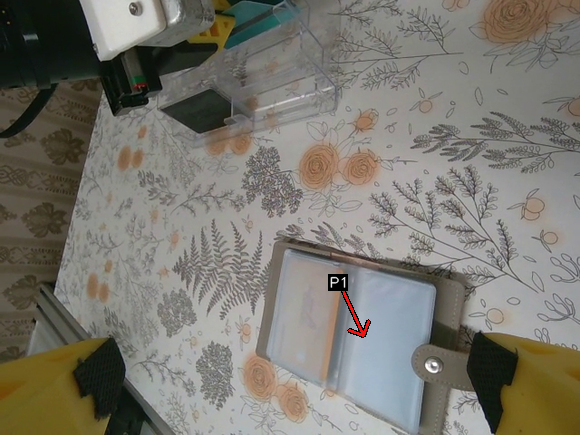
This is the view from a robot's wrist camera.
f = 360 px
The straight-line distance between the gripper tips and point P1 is 0.171 m.
